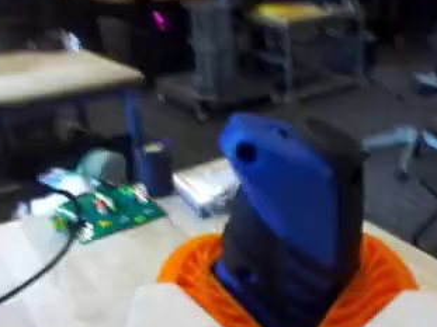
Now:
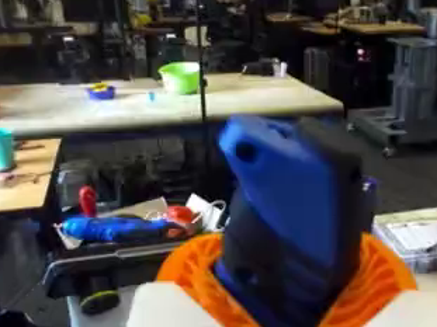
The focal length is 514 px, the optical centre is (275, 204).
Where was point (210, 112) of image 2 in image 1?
[0, 99]
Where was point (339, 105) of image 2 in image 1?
[141, 76]
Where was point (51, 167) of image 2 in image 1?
out of view
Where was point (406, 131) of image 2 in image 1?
[216, 95]
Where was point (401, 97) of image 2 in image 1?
[204, 61]
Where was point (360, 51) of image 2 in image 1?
[157, 18]
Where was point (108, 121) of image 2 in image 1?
out of view
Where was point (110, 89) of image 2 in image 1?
out of view
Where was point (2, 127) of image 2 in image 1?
out of view
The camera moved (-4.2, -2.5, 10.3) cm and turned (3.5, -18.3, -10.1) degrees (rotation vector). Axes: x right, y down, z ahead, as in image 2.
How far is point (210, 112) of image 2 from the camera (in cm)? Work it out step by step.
Same point in image 1: (0, 99)
Lens distortion: small
Without the rotation = (0, 99) rotated by (-3.5, 18.3, 10.1) degrees = (204, 112)
Parallax in x = 204 - 210 = -6 px, too small to triangulate
Estimated depth ≈ 229.5 cm
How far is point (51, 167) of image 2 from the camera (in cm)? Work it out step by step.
Same point in image 1: out of view, so can't triangulate
Estimated depth ≈ 179.7 cm
